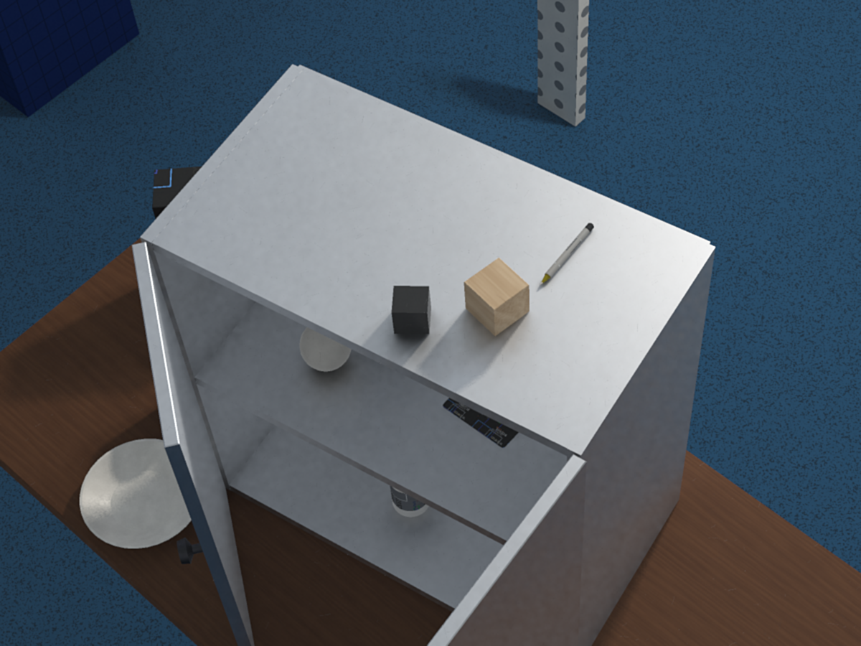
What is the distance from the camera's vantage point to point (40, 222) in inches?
136.95

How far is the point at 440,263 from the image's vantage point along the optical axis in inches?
62.20

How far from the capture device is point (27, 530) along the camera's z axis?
10.033 feet

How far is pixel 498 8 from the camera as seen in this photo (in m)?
3.765

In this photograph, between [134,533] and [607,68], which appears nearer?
[134,533]

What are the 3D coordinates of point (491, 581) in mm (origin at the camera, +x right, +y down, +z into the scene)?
(52, 219, 1386)

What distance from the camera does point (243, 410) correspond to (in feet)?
6.438

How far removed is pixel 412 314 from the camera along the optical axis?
4.951ft

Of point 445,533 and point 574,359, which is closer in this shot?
point 574,359

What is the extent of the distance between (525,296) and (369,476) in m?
0.562

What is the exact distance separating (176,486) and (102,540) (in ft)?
0.364

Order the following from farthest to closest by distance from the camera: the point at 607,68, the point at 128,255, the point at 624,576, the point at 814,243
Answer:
the point at 607,68
the point at 814,243
the point at 128,255
the point at 624,576

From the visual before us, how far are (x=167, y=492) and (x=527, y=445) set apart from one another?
1.710 feet

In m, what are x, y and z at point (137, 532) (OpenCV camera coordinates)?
(-0.357, 0.255, 1.996)

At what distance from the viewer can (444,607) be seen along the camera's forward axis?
6.304ft

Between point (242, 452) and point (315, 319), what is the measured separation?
1.643ft

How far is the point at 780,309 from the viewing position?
10.654 feet
